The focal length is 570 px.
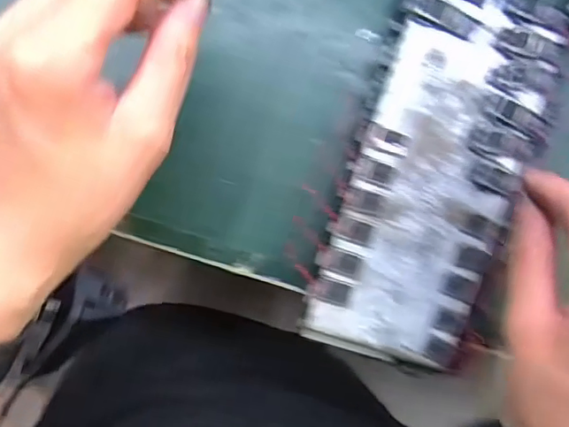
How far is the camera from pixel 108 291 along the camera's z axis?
0.291 m

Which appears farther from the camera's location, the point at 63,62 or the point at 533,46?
the point at 533,46

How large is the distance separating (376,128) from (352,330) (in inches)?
4.17

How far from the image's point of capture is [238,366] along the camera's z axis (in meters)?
0.434

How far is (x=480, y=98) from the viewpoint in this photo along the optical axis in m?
0.297

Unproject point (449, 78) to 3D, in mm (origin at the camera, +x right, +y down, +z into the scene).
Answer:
(86, -71, 297)

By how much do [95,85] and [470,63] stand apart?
190 mm

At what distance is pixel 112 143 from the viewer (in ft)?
0.712

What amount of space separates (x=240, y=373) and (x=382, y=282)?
7.18 inches

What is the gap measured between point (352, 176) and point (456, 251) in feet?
0.226

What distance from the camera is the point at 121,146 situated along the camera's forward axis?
0.219 meters

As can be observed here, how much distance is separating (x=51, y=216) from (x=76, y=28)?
69 millimetres

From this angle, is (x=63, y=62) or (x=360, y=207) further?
(x=360, y=207)

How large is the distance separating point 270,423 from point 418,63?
0.264 meters

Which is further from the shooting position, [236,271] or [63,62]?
[236,271]

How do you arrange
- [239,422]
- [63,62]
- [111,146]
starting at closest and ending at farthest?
[63,62] → [111,146] → [239,422]

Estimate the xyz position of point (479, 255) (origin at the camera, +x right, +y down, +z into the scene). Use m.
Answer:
(0.105, 0.022, 0.299)

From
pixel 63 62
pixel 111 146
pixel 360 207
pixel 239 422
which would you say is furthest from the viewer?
pixel 239 422

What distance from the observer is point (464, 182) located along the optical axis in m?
0.297

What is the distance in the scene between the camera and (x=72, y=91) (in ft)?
0.654

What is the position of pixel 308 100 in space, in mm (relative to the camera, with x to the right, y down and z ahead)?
(13, -61, 311)

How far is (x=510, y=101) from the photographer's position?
0.295 metres

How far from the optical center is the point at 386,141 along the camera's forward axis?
29.2cm
